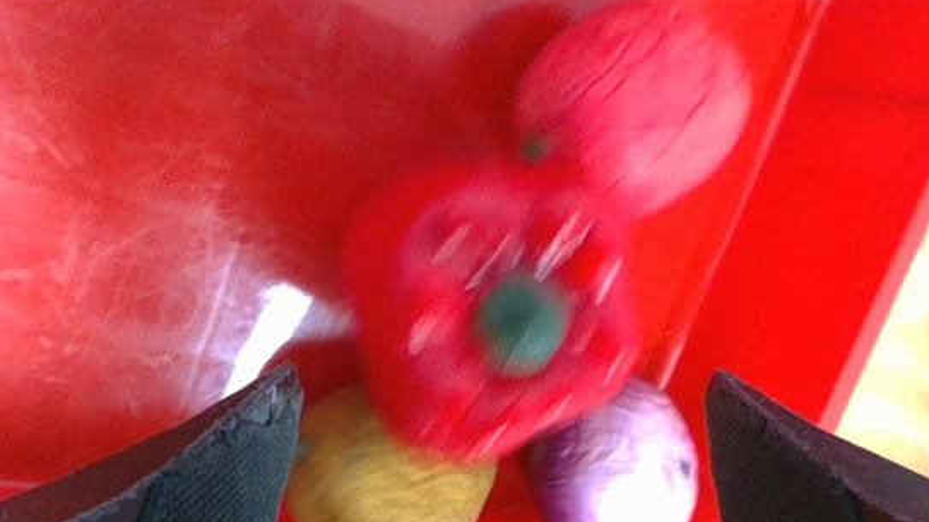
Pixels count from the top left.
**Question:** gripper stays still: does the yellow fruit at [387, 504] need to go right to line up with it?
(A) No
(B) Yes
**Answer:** B

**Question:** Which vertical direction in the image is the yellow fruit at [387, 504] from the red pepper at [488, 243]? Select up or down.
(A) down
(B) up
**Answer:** A

